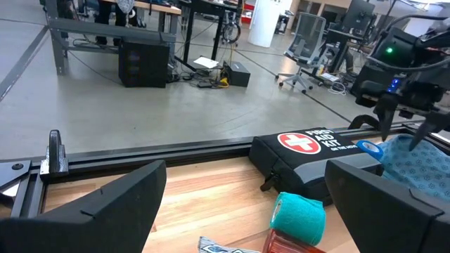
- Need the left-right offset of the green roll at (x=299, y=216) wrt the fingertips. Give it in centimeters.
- Right: 6.9 centimetres.
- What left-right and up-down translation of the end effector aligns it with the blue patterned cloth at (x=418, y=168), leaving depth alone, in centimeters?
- Right: 33.3 centimetres, down: 15.1 centimetres.
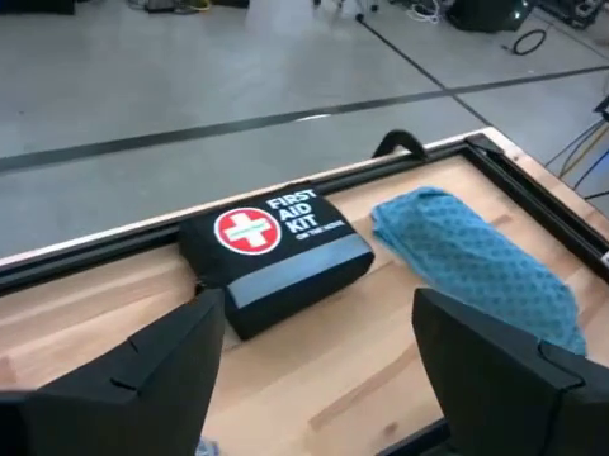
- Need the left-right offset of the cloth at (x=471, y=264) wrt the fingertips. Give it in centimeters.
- Right: 21.5 centimetres.
